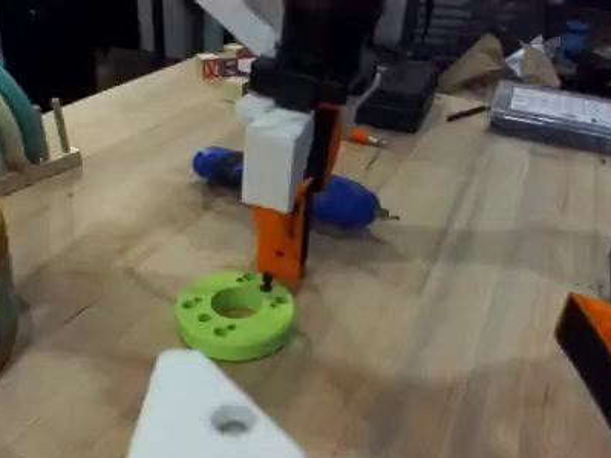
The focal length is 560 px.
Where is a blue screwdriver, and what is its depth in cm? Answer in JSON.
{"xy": [348, 207], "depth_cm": 52.7}
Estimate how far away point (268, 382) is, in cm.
38.1
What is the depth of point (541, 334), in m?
0.447
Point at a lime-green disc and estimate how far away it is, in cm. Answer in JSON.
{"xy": [236, 319], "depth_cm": 40.0}
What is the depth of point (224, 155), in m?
0.589
